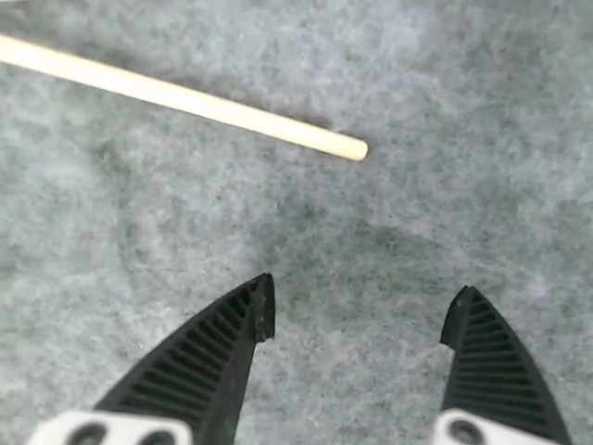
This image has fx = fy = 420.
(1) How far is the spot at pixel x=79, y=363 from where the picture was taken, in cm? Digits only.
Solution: 12.9
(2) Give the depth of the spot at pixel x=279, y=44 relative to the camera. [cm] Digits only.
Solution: 11.5
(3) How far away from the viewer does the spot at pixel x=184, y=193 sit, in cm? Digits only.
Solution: 12.1
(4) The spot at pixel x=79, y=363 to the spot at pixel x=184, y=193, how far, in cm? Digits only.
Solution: 6.3
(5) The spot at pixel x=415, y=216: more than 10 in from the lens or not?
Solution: No
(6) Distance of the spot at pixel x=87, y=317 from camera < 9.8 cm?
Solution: No
